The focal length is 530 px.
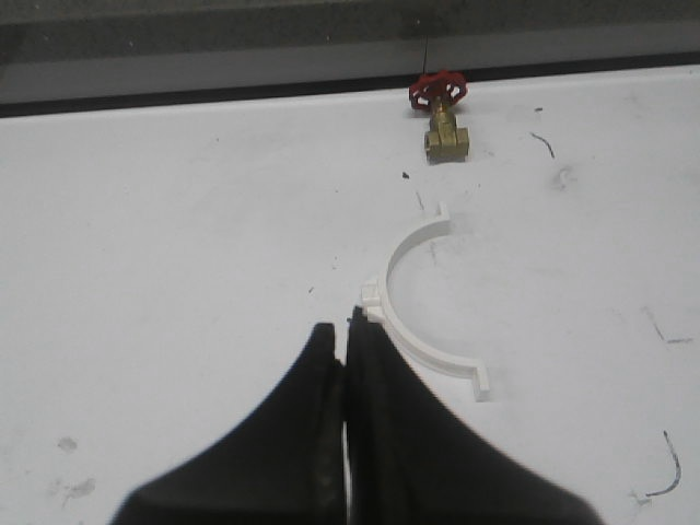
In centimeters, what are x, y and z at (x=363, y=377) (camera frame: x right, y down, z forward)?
(0.2, 2.5, 9.5)

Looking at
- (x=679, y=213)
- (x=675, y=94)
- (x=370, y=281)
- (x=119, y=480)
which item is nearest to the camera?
(x=119, y=480)

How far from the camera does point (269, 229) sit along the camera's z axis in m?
0.423

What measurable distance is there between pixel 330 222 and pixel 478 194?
12.2 cm

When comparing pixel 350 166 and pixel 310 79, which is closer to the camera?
pixel 350 166

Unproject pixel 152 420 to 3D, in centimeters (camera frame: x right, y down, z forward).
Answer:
(-12.5, 11.5, 34.0)

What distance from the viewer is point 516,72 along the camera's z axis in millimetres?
518

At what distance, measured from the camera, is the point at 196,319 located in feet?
1.244

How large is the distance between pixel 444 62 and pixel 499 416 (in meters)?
0.324

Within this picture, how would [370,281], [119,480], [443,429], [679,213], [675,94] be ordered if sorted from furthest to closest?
1. [675,94]
2. [679,213]
3. [370,281]
4. [119,480]
5. [443,429]

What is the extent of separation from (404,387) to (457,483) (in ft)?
0.090

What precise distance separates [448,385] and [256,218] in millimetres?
196

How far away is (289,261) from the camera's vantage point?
40.5 centimetres

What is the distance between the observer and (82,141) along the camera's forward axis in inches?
19.08

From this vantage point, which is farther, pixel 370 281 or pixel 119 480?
pixel 370 281

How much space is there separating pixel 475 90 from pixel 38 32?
0.381 meters

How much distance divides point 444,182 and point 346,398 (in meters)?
0.353

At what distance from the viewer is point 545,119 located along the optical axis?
48.0cm

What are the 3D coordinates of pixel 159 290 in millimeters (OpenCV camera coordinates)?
(-140, 38, 394)

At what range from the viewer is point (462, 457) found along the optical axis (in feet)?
0.224

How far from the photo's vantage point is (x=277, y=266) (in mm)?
403

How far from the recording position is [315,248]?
1.350 feet

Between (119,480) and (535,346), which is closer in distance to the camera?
(119,480)
